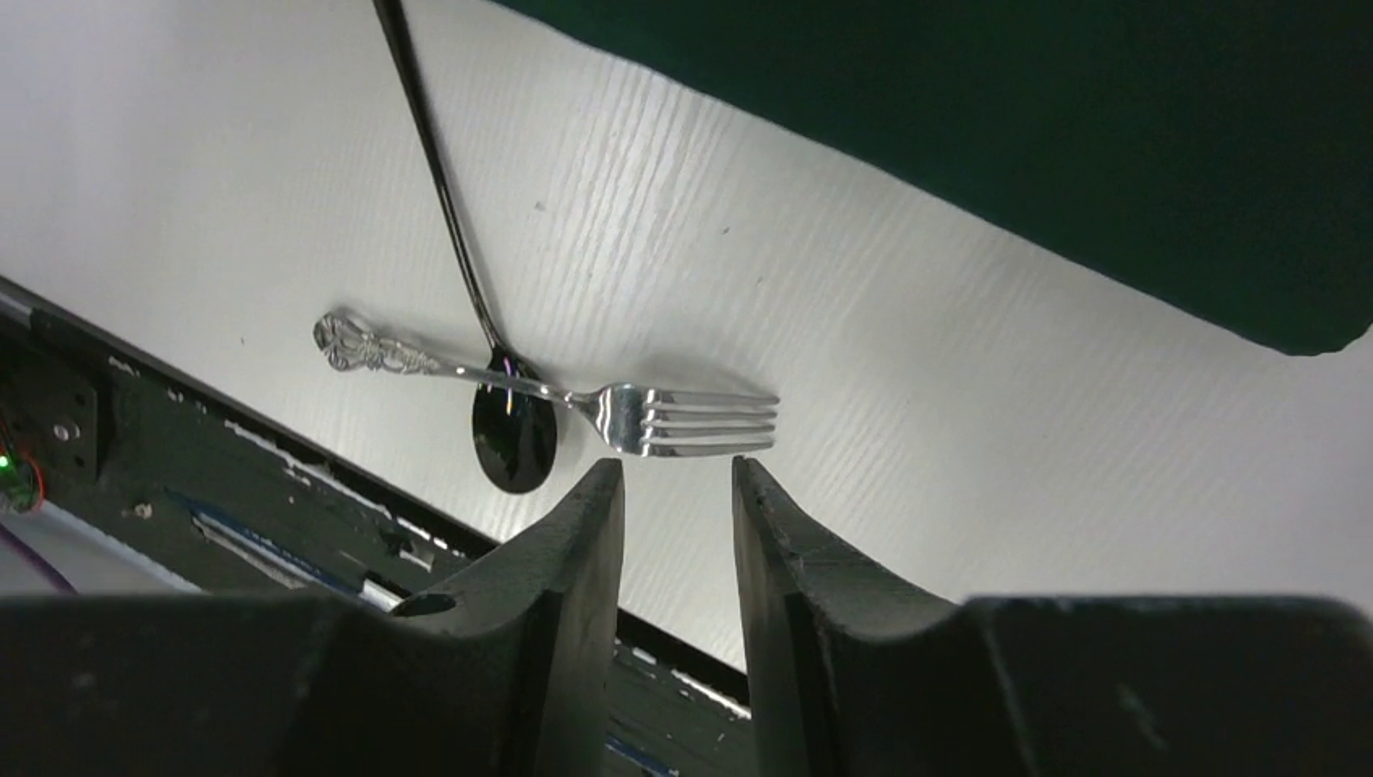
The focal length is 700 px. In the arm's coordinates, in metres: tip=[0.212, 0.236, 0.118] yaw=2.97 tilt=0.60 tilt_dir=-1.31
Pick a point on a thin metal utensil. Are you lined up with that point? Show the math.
Thin metal utensil: pixel (654, 421)
Going straight down, the gripper lands at: (763, 335)
Gap right in the picture ≈ -0.035 m
Gap up in the picture ≈ -0.028 m
Picture right, in the arm's axes = (cos(yaw), sin(yaw)) = (cos(2.97), sin(2.97)) = (-0.985, 0.171)
Picture up, in the arm's axes = (-sin(yaw), cos(yaw)) = (-0.171, -0.985)
Move = gap right × picture right + gap up × picture up = -0.035 × (-0.985, 0.171) + (-0.028) × (-0.171, -0.985) = (0.039, 0.022) m
Target = tip + move = (0.212, 0.236) + (0.039, 0.022) = (0.251, 0.258) m
Distance to move = √(0.039² + 0.022²) = 0.045 m
Lined up (within 0.02 m)? 0.045 ≥ 0.02, so no
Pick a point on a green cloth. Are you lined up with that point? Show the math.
Green cloth: pixel (1147, 130)
Going straight down, the gripper lands at: (763, 335)
Gap right in the picture ≈ 0.104 m
Gap up in the picture ≈ 0.070 m
Picture right, in the arm's axes = (cos(yaw), sin(yaw)) = (cos(2.97), sin(2.97)) = (-0.985, 0.171)
Picture up, in the arm's axes = (-sin(yaw), cos(yaw)) = (-0.171, -0.985)
Move = gap right × picture right + gap up × picture up = 0.104 × (-0.985, 0.171) + 0.070 × (-0.171, -0.985) = (-0.114, -0.051) m
Target = tip + move = (0.212, 0.236) + (-0.114, -0.051) = (0.098, 0.185) m
Distance to move = √((-0.114)² + (-0.051)²) = 0.125 m
Lined up (within 0.02 m)? 0.125 ≥ 0.02, so no
